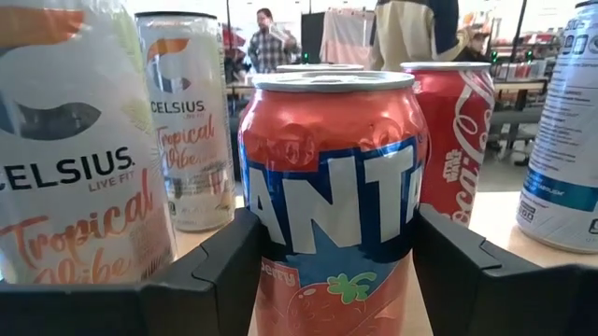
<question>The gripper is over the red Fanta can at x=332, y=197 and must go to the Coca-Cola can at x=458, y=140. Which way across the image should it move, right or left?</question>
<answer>Right</answer>
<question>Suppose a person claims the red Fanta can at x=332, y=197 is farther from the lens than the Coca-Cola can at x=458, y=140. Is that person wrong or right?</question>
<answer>Wrong</answer>
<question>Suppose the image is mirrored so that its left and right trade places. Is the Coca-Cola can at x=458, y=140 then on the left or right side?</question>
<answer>Left</answer>
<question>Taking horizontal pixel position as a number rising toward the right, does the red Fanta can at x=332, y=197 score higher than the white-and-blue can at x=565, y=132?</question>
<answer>No</answer>
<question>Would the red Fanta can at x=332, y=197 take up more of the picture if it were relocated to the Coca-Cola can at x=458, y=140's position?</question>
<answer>No</answer>
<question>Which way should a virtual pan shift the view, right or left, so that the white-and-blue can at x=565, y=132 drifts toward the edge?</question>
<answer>Left</answer>
